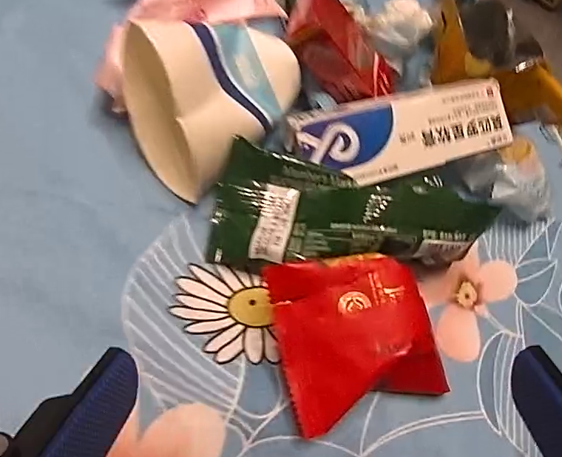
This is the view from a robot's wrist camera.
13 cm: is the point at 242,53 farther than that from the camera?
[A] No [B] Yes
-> B
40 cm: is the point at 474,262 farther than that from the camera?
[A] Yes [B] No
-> B
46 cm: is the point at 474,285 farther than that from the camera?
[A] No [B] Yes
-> A
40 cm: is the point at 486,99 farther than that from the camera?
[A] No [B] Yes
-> A
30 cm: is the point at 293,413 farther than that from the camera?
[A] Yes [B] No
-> B
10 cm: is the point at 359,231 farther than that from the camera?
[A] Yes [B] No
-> A
